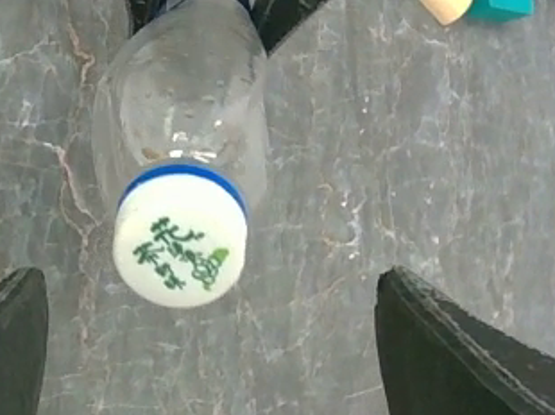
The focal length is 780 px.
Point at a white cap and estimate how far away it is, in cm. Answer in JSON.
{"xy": [183, 226], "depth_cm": 17.0}
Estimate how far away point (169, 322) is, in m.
0.39
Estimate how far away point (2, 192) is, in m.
0.34
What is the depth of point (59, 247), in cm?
35.5
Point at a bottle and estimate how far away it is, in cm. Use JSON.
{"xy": [178, 108], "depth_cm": 20.1}
